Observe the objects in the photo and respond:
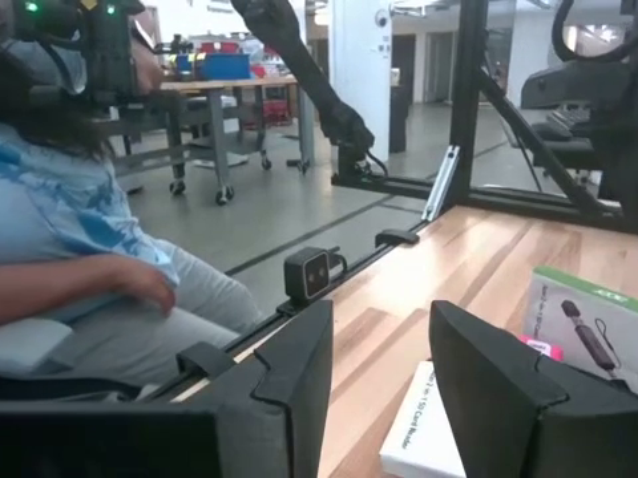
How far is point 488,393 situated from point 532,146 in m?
0.723

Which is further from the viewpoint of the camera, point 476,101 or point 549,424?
point 476,101

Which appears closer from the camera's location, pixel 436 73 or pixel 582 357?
pixel 582 357

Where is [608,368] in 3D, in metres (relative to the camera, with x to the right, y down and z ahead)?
(0.213, 0.096, 0.305)

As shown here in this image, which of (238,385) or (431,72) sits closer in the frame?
(238,385)

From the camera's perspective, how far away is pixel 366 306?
1.534ft

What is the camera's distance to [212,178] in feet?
13.257

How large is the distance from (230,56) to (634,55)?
346.4 cm

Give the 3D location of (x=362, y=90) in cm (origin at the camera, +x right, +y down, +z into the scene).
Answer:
(37.2, -126.0, 366.8)

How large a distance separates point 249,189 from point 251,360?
146.46 inches

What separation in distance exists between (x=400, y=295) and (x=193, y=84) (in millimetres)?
2943

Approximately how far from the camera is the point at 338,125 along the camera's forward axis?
2.806ft

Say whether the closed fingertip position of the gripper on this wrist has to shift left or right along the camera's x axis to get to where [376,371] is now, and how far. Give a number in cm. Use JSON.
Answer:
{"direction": "right", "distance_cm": 3.4}

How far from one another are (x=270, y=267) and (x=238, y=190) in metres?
1.502

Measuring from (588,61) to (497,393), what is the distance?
23.3 centimetres

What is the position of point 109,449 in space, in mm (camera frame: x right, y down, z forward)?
(-18, 18, 37)

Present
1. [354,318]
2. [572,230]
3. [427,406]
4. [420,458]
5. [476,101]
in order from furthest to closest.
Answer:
[476,101] → [572,230] → [354,318] → [427,406] → [420,458]

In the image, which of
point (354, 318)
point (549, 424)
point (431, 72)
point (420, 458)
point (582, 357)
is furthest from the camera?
point (431, 72)

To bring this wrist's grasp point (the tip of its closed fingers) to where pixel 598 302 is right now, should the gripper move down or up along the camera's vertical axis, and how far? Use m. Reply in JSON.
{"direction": "down", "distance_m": 0.027}

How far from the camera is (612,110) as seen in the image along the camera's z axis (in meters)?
0.254

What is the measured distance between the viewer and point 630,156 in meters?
0.255

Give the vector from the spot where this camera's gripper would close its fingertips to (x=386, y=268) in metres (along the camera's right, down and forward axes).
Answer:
(0.070, 0.019, 0.443)

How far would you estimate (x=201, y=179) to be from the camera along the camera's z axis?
4.015 metres

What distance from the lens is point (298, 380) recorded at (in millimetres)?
65

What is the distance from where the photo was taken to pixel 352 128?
2.875ft

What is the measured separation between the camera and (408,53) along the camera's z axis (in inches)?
177.95

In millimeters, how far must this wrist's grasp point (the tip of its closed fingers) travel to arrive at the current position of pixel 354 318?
344
